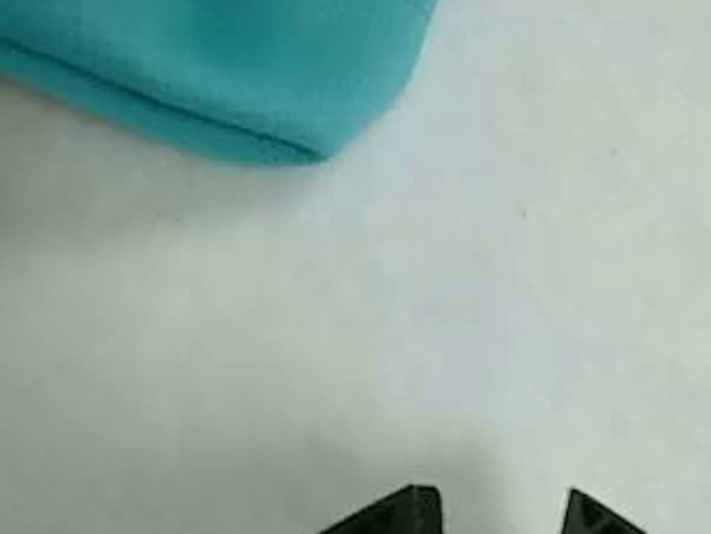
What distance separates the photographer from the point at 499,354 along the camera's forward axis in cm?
13.8

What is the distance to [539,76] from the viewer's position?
0.476 ft

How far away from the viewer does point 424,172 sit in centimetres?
14.3

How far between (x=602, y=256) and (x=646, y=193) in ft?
0.04

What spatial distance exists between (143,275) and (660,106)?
0.239 feet

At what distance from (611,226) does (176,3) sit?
6.4 cm

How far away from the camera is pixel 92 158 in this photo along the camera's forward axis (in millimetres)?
146

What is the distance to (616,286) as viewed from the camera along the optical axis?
139 mm

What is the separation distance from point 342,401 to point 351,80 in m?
0.04

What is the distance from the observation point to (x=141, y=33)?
5.74 inches

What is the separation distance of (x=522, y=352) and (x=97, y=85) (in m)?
0.07

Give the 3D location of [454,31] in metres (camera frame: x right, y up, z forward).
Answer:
(0.014, 0.032, 0.147)

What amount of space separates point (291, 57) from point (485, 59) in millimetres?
26

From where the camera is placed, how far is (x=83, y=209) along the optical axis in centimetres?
14.4

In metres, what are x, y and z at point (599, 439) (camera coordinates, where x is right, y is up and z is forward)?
(0.032, -0.023, 0.136)

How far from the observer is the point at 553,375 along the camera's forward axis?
0.451 ft

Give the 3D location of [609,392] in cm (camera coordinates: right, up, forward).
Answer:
(3.4, -1.6, 13.7)

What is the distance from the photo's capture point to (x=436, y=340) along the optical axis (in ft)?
0.46
